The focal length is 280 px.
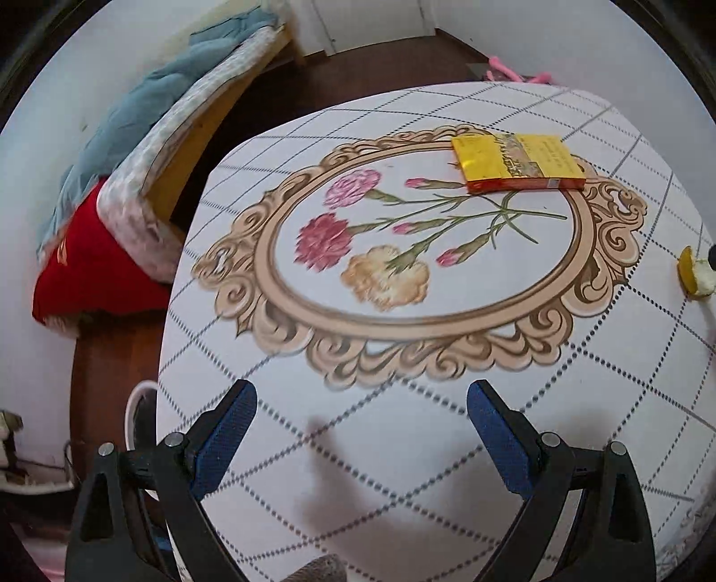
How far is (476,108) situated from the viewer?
0.203m

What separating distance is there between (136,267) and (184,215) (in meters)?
0.249

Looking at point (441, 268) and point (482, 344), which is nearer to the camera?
point (482, 344)

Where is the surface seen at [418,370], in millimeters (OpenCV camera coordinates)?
(30, 34, 136)

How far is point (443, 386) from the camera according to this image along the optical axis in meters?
0.129

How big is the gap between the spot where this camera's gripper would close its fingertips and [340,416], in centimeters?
2.9

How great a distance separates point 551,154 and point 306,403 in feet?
0.801

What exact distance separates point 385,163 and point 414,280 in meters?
0.109

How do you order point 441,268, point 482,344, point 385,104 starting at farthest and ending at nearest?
point 385,104
point 441,268
point 482,344

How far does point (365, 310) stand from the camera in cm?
15.7

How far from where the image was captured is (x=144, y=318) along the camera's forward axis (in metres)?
0.885

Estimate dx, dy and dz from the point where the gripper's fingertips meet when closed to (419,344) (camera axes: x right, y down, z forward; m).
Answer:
(0.031, -0.014, 0.011)

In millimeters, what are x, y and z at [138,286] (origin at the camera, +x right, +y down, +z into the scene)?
(-653, -52, 613)

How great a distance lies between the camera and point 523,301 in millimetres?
132

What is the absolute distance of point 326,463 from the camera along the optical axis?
13.0 centimetres

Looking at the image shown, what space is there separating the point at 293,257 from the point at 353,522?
0.173m

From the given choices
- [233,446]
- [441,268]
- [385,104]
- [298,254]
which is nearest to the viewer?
[233,446]

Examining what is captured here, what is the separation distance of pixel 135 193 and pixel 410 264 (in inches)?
23.20

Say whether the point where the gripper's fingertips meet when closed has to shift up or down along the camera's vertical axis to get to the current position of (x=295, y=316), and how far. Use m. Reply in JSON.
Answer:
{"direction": "up", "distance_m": 0.027}

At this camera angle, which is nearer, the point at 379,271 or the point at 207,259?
the point at 379,271

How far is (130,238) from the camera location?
0.442 metres

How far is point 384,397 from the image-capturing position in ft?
0.446

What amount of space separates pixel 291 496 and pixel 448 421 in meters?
0.098

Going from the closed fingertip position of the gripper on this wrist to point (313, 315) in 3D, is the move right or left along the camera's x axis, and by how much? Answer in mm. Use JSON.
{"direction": "left", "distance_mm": 28}

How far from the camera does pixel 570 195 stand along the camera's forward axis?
144 mm

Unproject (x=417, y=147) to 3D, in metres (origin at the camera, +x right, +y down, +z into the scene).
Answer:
(0.048, -0.130, 0.198)

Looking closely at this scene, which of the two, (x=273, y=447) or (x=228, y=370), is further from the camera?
(x=228, y=370)
